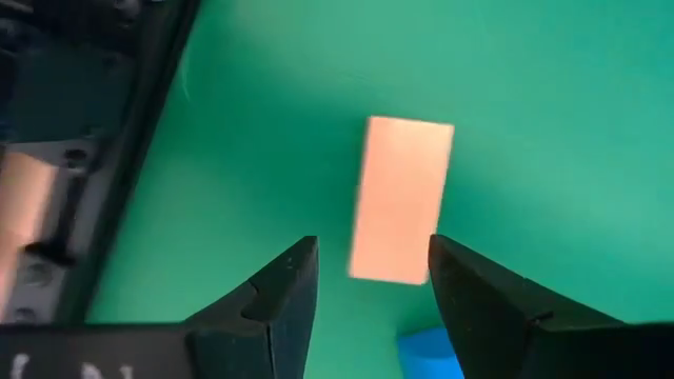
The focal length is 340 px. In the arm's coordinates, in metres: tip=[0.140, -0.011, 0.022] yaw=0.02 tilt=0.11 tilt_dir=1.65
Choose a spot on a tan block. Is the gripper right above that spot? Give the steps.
Tan block: at (400, 200)
Spot straight below the gripper: (368, 236)
Offset right in the image ≈ 0.011 m
Offset up in the image ≈ 0.014 m
Image right, in the arm's axes = (cos(yaw), sin(yaw)) = (cos(0.02), sin(0.02)) = (1.000, 0.020)
Image up, in the arm's axes = (-sin(yaw), cos(yaw)) = (-0.020, 1.000)
Move = offset right × image right + offset up × image up = 0.011 × (1.000, 0.020) + 0.014 × (-0.020, 1.000) = (0.011, 0.014) m
New position = tip + move = (0.140, -0.011) + (0.011, 0.014) = (0.151, 0.003) m
Distance to move = √(0.011² + 0.014²) = 0.018 m
Lined up (within 0.02 m)? 0.018 < 0.02, so yes
